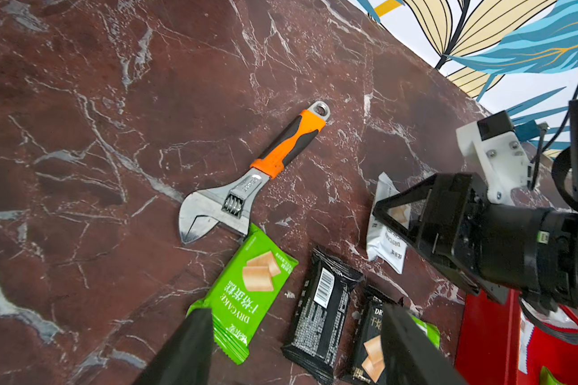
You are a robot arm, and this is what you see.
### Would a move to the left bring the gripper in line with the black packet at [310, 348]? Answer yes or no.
no

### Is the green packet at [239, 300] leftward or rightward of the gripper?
Left!

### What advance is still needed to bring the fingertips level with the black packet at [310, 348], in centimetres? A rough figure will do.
Approx. 8 centimetres.

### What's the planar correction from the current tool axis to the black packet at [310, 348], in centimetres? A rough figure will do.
Move the gripper 1 centimetre right and 15 centimetres down.

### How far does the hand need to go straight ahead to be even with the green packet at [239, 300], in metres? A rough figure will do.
Close to 0.09 metres.

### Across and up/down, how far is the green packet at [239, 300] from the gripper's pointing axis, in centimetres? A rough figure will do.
You'd move 4 centimetres left and 11 centimetres down.

